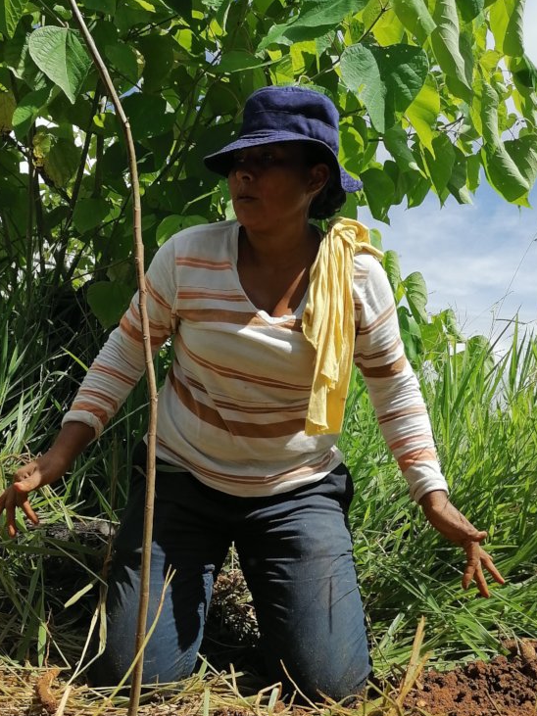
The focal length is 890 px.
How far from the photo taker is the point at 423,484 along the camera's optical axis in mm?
1894

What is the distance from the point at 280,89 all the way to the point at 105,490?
1206 millimetres

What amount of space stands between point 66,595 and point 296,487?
2.07 feet

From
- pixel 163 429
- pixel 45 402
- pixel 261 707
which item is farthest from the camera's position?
pixel 45 402

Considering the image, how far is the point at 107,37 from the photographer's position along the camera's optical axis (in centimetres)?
224

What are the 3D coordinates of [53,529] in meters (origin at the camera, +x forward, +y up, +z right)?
(2.21, -0.43, -0.54)

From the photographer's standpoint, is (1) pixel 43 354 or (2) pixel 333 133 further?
(1) pixel 43 354

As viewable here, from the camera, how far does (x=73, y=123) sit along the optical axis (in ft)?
8.68

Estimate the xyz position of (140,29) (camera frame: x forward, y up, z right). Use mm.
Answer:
(2409, 896, -349)

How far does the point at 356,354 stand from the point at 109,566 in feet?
2.51

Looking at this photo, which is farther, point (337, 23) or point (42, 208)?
point (42, 208)

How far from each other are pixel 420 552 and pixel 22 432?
1.09m

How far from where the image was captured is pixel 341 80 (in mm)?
1956

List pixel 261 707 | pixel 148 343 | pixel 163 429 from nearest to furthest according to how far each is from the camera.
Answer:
pixel 148 343, pixel 261 707, pixel 163 429

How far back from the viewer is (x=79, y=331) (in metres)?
2.78

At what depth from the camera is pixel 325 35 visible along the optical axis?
1911mm

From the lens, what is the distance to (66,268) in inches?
112

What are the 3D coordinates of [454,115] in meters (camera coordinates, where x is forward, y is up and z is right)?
(2.66, 0.73, 0.56)

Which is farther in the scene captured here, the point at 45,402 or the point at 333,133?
the point at 45,402

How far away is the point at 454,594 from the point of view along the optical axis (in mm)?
2081

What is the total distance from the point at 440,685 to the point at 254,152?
1182 mm

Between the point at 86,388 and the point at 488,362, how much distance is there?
142 centimetres

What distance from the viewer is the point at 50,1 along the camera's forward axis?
2305 millimetres
